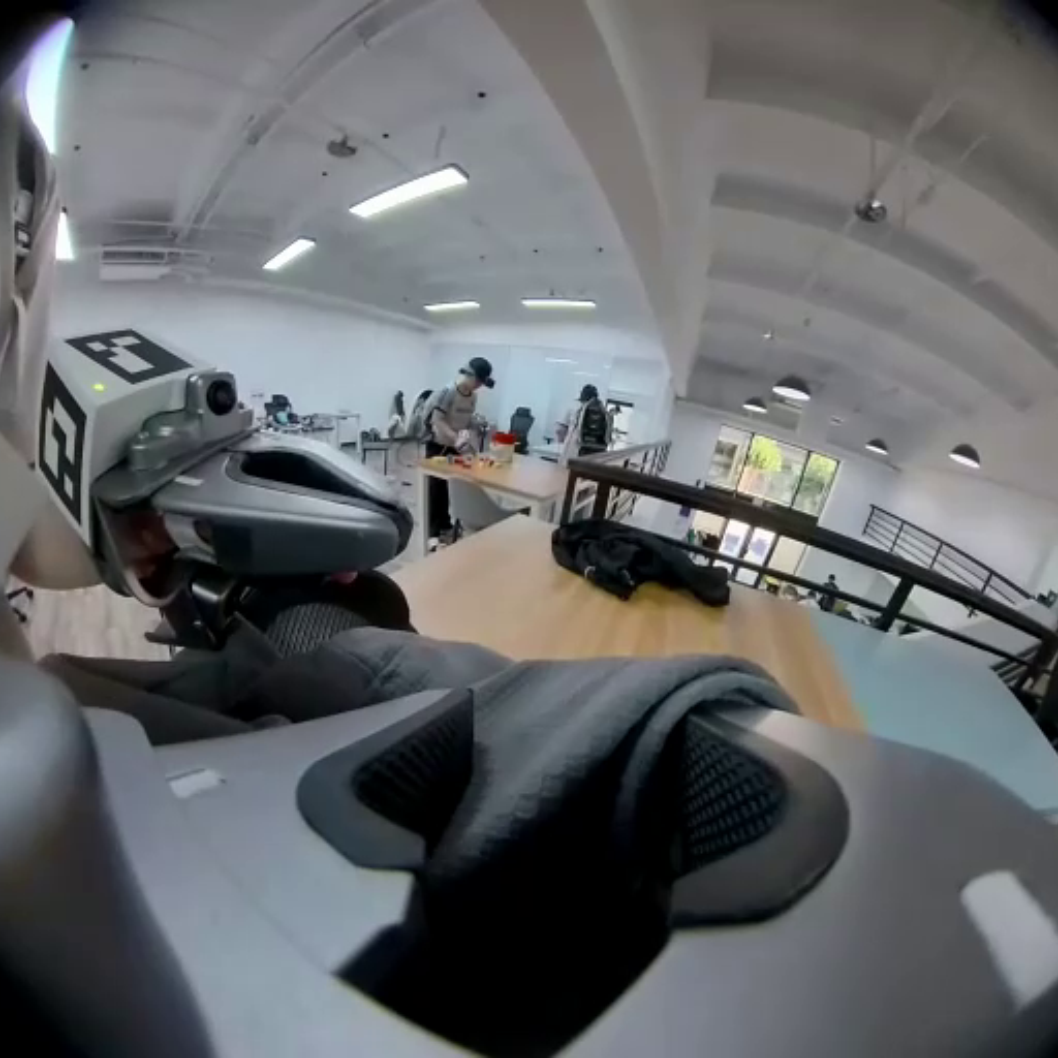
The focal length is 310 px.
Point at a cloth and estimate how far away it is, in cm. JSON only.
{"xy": [614, 556], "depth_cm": 89.9}
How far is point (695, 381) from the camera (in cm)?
597.8
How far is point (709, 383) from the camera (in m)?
5.90
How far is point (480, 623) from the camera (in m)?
0.66
